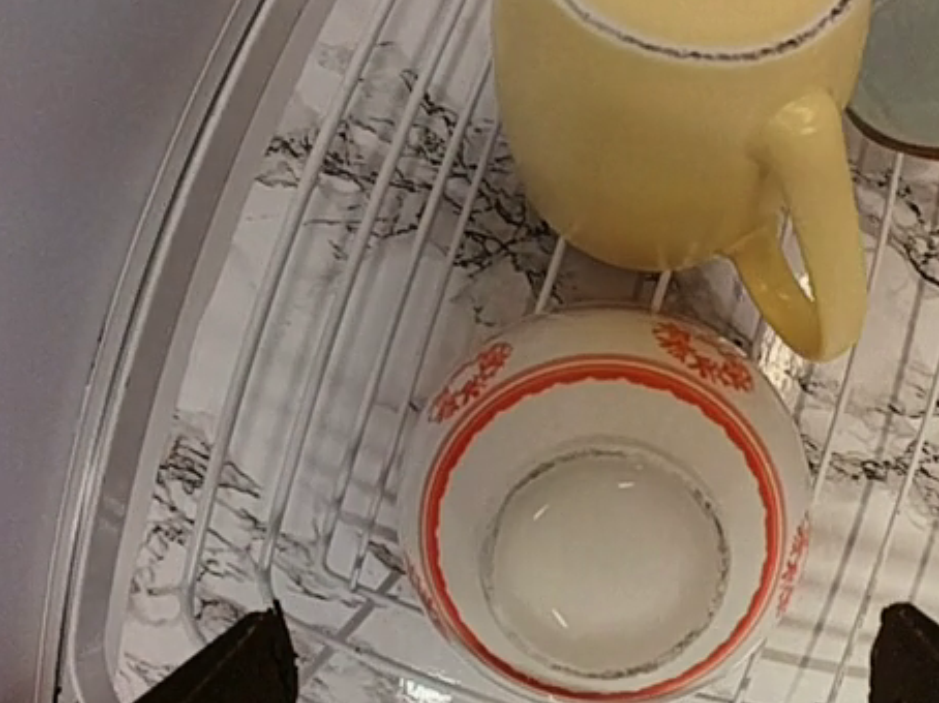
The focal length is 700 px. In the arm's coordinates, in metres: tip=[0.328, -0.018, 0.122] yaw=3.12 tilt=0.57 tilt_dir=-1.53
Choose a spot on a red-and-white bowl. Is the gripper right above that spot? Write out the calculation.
Red-and-white bowl: at (602, 509)
Going straight down, the gripper lands at: (588, 591)
Gap right in the picture ~ 0.003 m
Gap up in the picture ~ 0.017 m
Picture right, in the arm's axes = (cos(yaw), sin(yaw)) = (cos(3.12), sin(3.12)) = (-1.000, 0.022)
Picture up, in the arm's axes = (-sin(yaw), cos(yaw)) = (-0.022, -1.000)
Move = gap right * picture right + gap up * picture up = 0.003 * (-1.000, 0.022) + 0.017 * (-0.022, -1.000) = (-0.003, -0.017) m
New position = tip + move = (0.328, -0.018) + (-0.003, -0.017) = (0.325, -0.035) m
Distance to move = sqrt((-0.003)**2 + (-0.017)**2) = 0.017 m
Lined up (within 0.02 m)? 0.017 < 0.02, so yes
